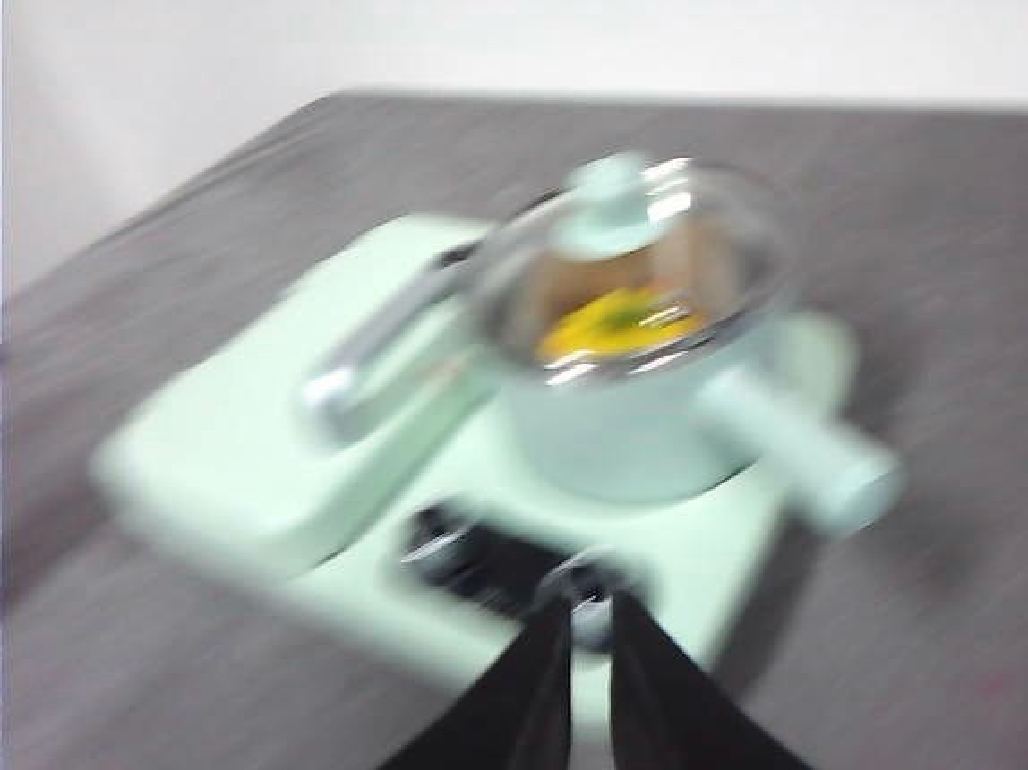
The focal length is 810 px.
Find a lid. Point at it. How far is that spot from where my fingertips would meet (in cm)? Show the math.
Where the fingertips would meet: pixel (593, 621), depth: about 12.3 cm
Lid: pixel (647, 264), depth: about 36.9 cm
Forward = object depth - fingertip depth = 36.9 - 12.3 = 24.6 cm
Right of the fingertips: about 2.7 cm
Down from the fingertips: about -10.5 cm
Distance = sqrt(forward^2 + right^2 + down^2) = sqrt(24.6^2 + 2.7^2 + (-10.5)^2) = 26.9 cm
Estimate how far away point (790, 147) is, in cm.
71.1
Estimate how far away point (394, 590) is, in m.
0.377
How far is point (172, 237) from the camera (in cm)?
82.9
